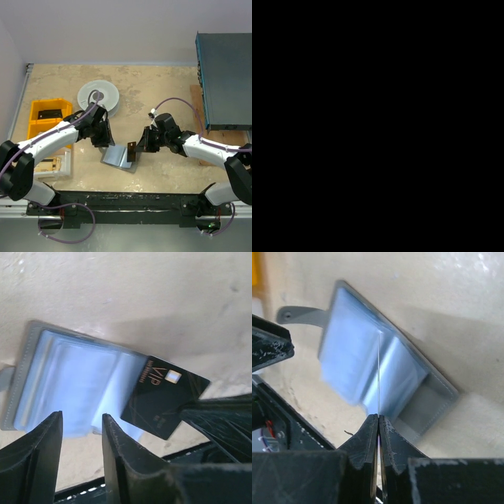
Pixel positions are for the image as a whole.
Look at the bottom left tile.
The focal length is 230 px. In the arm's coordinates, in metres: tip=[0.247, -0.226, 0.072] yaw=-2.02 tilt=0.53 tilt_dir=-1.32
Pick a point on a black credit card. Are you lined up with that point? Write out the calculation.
Black credit card: at (164, 396)
Spot straight below the gripper: (58, 380)
Error right in the image ≈ 0.093 m
Error up in the image ≈ -0.023 m
Image right, in the arm's axes = (cos(yaw), sin(yaw)) = (cos(-2.02), sin(-2.02)) = (-0.434, -0.901)
Image up, in the arm's axes = (-sin(yaw), cos(yaw)) = (0.901, -0.434)
Move = error right × image right + error up × image up = 0.093 × (-0.434, -0.901) + (-0.023) × (0.901, -0.434) = (-0.061, -0.074) m
Goal = tip + move = (0.247, -0.226) + (-0.061, -0.074) = (0.186, -0.300) m
Length of the move = √((-0.061)² + (-0.074)²) = 0.096 m
Lined up (within 0.02 m)? 0.096 ≥ 0.02, so no
